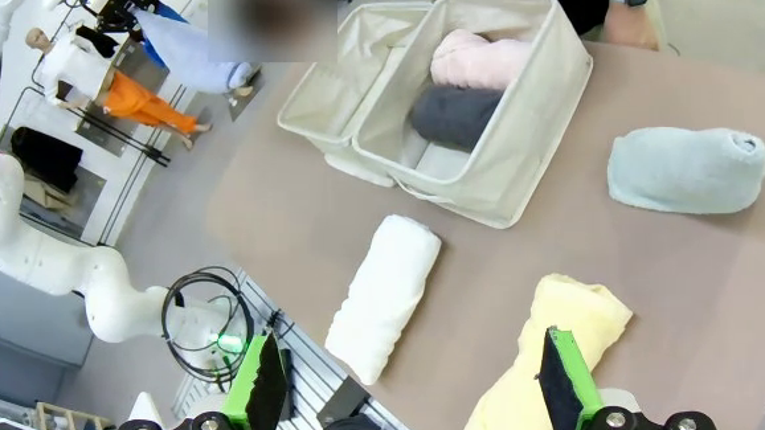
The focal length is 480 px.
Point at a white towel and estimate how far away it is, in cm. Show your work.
Location: (387, 286)
Endpoints: (348, 366), (418, 223)
Apparent size = √((418 − 348)² + (366 − 223)²) = 159 px
Real size ≈ 20.9 cm
Distance = focal length × real size ÷ apparent size = 480 × 20.9 ÷ 159 = 63.1 cm
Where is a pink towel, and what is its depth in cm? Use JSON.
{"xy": [466, 61], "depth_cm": 62.8}
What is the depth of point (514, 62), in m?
0.569
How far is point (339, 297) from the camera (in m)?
0.742
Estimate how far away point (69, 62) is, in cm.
283.4
